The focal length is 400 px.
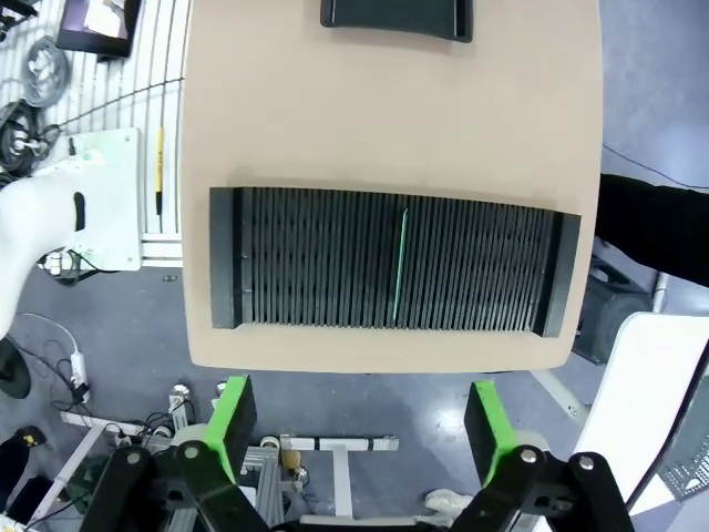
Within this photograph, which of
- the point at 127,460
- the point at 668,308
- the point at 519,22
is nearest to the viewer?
the point at 127,460

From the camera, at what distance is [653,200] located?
86.3cm

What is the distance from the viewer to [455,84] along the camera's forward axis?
0.472 meters

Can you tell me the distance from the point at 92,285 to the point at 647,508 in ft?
7.135

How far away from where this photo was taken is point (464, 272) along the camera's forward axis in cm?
51.8

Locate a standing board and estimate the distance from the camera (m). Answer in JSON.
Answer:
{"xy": [401, 267], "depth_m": 0.512}

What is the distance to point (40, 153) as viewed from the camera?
549mm

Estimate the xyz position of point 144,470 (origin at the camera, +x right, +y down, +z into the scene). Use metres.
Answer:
(-0.052, 0.048, 0.081)

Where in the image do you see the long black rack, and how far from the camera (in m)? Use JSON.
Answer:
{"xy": [300, 272], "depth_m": 0.503}

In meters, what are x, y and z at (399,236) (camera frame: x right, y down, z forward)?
(0.057, -0.052, 0.499)

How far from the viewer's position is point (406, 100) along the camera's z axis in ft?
1.558

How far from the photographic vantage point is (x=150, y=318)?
4.868 ft

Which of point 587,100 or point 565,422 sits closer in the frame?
point 587,100

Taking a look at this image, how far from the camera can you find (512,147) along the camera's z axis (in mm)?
498

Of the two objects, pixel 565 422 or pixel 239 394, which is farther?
pixel 565 422

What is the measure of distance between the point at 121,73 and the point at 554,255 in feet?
2.496

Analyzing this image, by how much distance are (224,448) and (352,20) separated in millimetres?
509

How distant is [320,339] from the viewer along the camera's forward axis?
55.1 cm

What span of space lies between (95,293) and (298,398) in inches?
38.92
